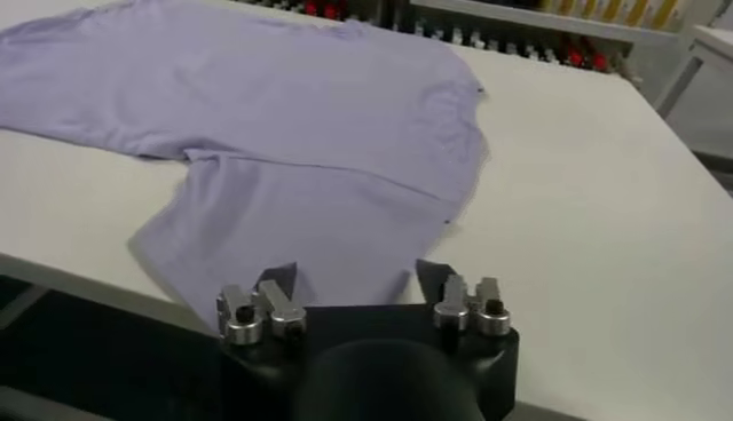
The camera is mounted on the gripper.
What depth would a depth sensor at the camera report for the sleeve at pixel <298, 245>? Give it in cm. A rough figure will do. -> about 25cm
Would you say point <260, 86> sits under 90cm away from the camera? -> yes
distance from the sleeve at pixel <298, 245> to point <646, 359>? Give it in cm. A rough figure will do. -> about 22cm
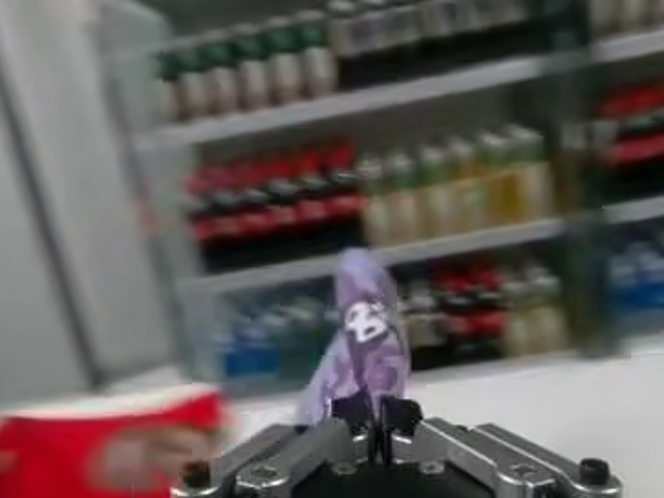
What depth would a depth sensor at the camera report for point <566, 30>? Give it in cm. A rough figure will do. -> about 119cm
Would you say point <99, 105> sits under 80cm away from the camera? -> no
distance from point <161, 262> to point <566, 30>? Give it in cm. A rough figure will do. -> about 99cm
